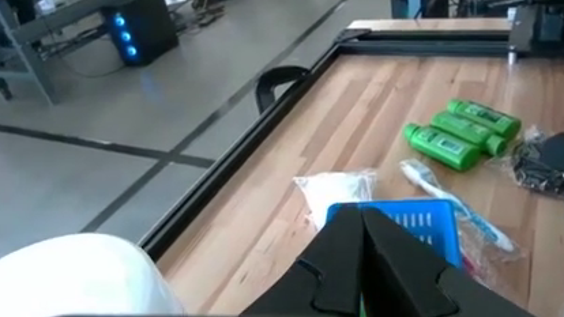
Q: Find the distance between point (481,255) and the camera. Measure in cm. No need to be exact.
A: 40
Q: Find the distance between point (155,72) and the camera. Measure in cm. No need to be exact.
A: 380
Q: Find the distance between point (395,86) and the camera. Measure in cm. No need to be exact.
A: 72
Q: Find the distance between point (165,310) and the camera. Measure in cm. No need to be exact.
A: 18
